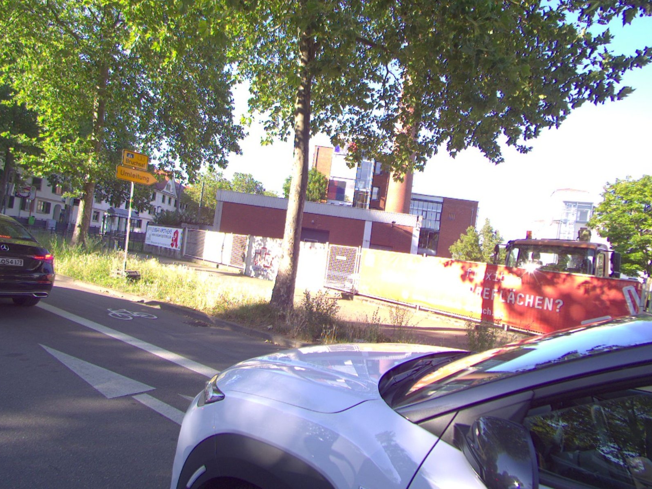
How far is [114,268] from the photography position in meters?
11.8

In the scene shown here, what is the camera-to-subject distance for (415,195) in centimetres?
6330

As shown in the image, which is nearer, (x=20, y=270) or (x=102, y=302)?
(x=20, y=270)

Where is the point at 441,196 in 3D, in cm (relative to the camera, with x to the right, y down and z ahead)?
(1791, -713, 6300)

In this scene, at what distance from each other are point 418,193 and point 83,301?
59077 millimetres

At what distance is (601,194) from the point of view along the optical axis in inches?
1078

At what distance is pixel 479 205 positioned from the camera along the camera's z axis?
65056 mm

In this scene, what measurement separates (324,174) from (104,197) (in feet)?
106

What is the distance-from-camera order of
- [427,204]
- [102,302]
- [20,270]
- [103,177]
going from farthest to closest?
[427,204], [103,177], [102,302], [20,270]

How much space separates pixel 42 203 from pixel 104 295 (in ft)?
193

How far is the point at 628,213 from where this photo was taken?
1009 inches

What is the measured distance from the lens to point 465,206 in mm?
62983

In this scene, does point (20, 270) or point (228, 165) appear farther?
point (228, 165)

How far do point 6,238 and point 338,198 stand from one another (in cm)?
4945

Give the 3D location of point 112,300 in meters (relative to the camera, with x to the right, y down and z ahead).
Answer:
(-4.67, 1.17, 8.66)

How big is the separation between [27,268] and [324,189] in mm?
48597

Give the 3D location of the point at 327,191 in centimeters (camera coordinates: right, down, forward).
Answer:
(11, -683, 5406)

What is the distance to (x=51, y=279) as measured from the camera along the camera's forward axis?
19.7 ft

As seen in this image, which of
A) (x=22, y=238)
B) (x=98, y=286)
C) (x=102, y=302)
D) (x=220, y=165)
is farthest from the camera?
(x=220, y=165)

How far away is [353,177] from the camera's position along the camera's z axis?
54.6 m

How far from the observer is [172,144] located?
820 inches

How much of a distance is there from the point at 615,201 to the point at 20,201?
211 feet
